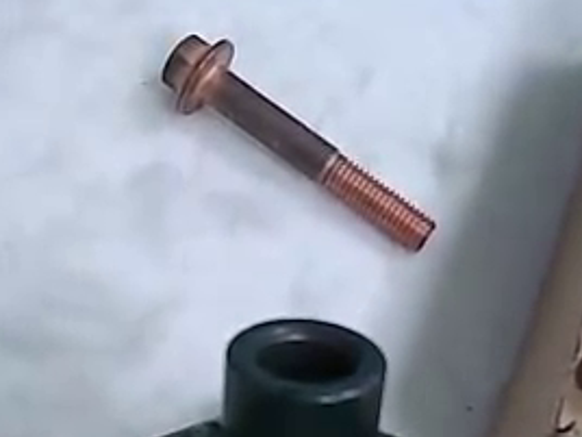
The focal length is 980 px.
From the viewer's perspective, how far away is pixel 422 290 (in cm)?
23.0

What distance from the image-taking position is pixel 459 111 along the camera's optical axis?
0.857ft

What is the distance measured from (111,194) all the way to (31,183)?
0.018 meters

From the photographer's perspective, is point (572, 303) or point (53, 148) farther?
point (53, 148)

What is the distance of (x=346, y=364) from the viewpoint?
12.6 centimetres

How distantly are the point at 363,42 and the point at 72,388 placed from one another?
0.123 m

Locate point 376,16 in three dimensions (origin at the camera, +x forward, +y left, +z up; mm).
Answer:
(275, -24, 55)

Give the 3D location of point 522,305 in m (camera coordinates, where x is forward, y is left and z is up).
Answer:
(0.232, -0.055, -0.021)

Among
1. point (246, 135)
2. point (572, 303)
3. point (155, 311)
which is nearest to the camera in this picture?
point (572, 303)

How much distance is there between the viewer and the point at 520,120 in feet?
0.860

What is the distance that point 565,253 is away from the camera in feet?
0.732

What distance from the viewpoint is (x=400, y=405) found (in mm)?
214

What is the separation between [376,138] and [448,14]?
5.1cm

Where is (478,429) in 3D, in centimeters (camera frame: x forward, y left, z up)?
(21.3, -4.2, -4.7)

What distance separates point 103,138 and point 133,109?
1.1 cm

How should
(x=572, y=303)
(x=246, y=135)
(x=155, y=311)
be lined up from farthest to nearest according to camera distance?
(x=246, y=135) > (x=155, y=311) > (x=572, y=303)

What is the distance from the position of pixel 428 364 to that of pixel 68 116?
10.5cm

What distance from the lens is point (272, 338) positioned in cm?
12.6

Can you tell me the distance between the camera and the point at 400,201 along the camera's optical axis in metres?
0.234

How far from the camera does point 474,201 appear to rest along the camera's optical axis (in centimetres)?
24.6

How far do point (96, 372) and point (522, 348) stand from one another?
0.314 feet
